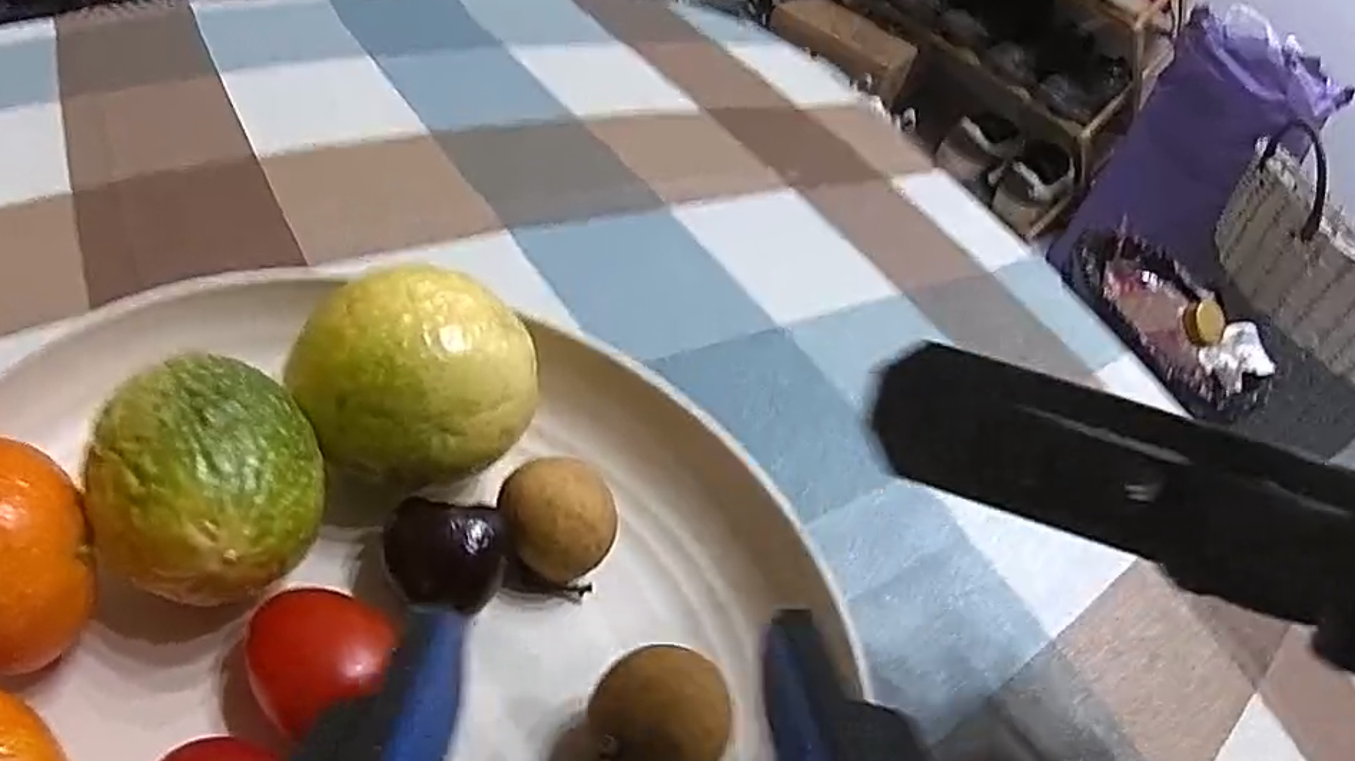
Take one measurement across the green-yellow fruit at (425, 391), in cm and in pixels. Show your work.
Physical span ≈ 4.5 cm
Edge pixels: (363, 275), (470, 473)
Apparent span = √((470 − 363)² + (473 − 275)²) = 225 px
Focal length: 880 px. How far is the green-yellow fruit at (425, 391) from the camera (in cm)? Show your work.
Depth = focal length × physical span ÷ apparent span = 880 × 4.5 ÷ 225 = 17.6 cm
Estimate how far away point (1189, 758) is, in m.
0.195
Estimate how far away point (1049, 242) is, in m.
1.423
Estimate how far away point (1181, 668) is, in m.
0.218
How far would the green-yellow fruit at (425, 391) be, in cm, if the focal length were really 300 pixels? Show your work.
Depth = focal length × physical span ÷ apparent span = 300 × 4.5 ÷ 225 = 6.0 cm
